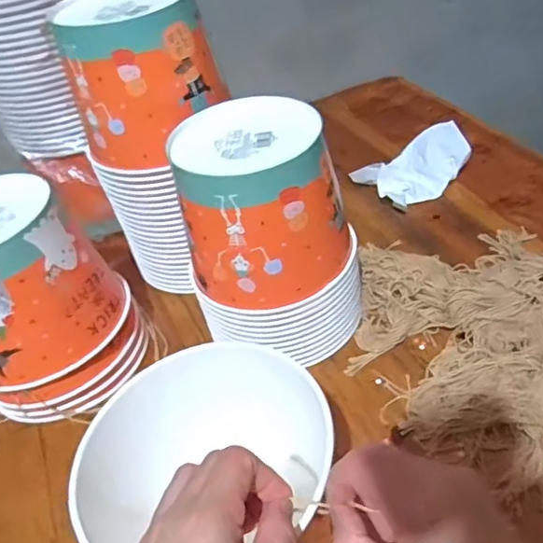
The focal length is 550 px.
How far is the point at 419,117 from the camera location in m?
0.862

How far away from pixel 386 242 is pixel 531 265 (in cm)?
17.9

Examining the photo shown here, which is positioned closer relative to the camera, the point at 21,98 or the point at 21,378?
the point at 21,378

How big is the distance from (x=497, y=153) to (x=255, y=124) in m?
0.444

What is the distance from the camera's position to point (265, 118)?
0.484 m

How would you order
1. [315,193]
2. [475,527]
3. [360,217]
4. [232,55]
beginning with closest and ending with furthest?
[475,527]
[315,193]
[360,217]
[232,55]

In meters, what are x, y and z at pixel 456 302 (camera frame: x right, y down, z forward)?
(0.183, 0.030, 0.520)

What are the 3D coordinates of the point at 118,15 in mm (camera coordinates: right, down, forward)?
(-140, -239, 525)

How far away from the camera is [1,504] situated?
0.516 metres

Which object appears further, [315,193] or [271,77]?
[271,77]

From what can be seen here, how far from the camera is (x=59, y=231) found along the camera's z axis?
49.3 centimetres

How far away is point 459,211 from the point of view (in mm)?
678

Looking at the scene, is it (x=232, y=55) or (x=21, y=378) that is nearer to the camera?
(x=21, y=378)

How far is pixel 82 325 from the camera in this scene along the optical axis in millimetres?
520

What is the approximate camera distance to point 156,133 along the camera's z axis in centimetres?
52.7

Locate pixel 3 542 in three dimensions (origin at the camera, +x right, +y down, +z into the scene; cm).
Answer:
(-22.3, 22.8, 48.9)

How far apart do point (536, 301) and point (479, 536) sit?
27.2 cm

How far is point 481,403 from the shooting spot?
453 millimetres

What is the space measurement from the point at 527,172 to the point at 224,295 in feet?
1.607

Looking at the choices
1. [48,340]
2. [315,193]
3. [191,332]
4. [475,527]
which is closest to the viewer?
[475,527]

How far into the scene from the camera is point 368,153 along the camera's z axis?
32.36 inches

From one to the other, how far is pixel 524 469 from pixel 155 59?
1.537ft

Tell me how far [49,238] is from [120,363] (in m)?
0.156
